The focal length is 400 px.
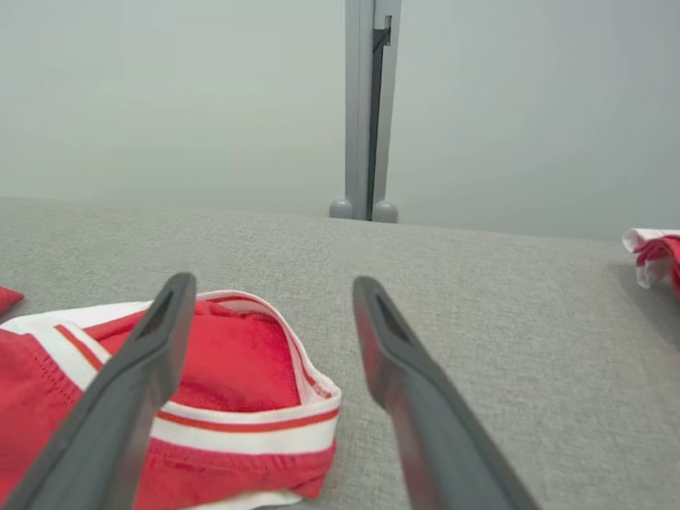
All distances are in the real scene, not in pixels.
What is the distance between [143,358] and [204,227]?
1.015 feet

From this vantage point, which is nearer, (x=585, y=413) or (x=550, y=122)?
(x=585, y=413)

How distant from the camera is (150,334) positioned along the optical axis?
0.256 feet

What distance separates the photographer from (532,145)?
0.57 metres

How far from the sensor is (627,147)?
0.55 metres

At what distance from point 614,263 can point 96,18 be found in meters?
0.73

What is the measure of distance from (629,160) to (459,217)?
0.21 metres

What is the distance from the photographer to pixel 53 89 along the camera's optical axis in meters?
0.64

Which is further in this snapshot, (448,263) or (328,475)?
(448,263)

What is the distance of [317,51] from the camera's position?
54.4 centimetres

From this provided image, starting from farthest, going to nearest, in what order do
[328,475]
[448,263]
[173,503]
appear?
1. [448,263]
2. [328,475]
3. [173,503]

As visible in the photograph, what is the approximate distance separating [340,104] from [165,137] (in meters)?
0.31

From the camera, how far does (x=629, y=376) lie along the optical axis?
22.2cm

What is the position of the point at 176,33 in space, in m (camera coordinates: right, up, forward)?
(-0.240, 0.328, 0.558)

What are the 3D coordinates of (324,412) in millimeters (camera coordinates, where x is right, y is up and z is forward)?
(-7, -62, 156)

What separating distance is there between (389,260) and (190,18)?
1.586 ft

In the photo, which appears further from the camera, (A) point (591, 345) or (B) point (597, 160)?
(B) point (597, 160)

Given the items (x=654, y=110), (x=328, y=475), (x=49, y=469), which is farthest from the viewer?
(x=654, y=110)

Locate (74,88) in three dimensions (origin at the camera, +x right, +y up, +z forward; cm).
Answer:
(-46.3, 29.4, 63.5)

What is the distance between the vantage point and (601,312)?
26.5cm

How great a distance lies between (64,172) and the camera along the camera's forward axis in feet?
2.44

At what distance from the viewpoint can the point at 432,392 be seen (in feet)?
0.24

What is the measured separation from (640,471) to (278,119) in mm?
565
